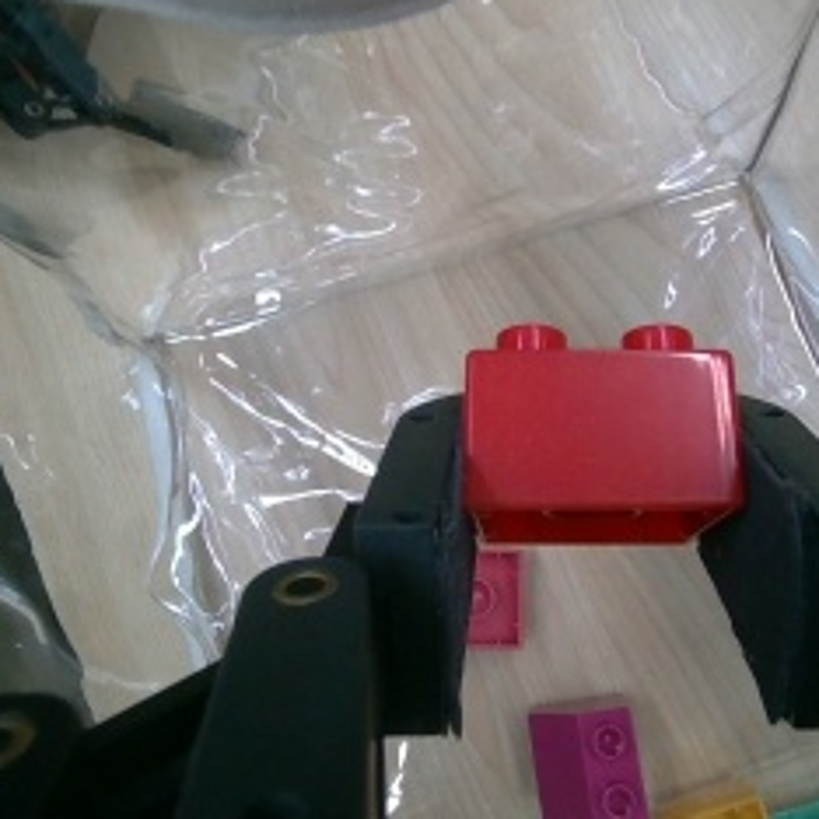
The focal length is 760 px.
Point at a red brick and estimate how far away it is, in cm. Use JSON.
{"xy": [600, 439], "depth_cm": 9.1}
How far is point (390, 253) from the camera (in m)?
0.29
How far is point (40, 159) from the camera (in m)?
0.30
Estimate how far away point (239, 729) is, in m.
0.05
